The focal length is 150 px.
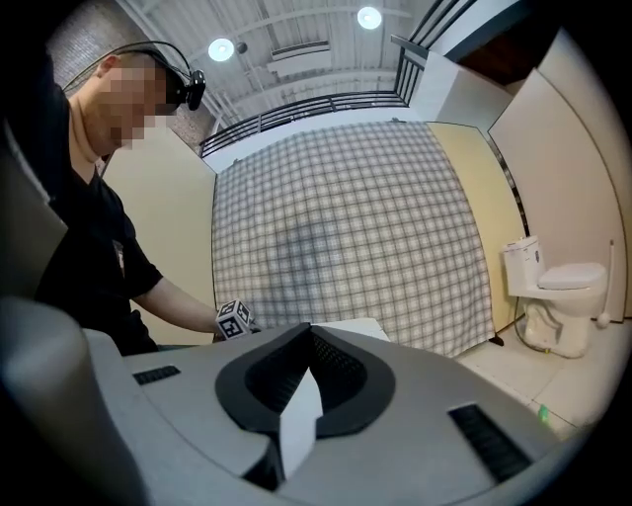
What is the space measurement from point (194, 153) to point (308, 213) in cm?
113.7

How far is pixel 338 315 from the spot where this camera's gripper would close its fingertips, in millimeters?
709

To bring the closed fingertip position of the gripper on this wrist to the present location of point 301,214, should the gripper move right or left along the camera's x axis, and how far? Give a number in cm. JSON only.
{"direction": "left", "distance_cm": 6.6}

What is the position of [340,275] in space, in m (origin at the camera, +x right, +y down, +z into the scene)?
(0.138, 0.126, 0.773)

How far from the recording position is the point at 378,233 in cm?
77.8

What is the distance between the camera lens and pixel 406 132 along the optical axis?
0.85 metres

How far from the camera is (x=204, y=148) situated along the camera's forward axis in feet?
8.00

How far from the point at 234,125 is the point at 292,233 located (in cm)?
331.7

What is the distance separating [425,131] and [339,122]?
1.45 meters

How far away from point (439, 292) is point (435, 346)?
322mm

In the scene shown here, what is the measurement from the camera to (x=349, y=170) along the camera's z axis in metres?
0.86

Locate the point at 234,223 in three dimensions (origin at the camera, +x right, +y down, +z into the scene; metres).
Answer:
(-0.587, -0.204, 1.018)

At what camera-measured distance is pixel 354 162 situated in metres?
0.86

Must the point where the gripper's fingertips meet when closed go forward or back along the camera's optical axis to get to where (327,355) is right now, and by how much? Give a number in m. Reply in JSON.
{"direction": "back", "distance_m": 0.026}

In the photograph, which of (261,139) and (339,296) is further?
(261,139)

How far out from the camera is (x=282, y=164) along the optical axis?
95.4cm

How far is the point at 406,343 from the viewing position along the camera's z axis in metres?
0.66

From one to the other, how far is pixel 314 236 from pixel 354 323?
49.0 cm

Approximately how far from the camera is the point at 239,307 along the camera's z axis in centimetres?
36.8

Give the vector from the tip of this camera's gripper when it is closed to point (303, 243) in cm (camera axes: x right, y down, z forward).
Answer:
(-5.1, -9.7, 73.1)

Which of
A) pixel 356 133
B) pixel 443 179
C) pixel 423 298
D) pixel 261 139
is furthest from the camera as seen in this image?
pixel 261 139

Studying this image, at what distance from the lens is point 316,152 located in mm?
915

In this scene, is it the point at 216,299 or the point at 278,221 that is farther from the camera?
the point at 216,299

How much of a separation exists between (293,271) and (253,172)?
0.83 m

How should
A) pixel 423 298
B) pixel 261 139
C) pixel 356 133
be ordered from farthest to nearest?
pixel 261 139 > pixel 356 133 > pixel 423 298

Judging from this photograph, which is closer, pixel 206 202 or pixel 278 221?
pixel 278 221

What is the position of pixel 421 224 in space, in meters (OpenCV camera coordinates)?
(0.622, -0.154, 0.750)
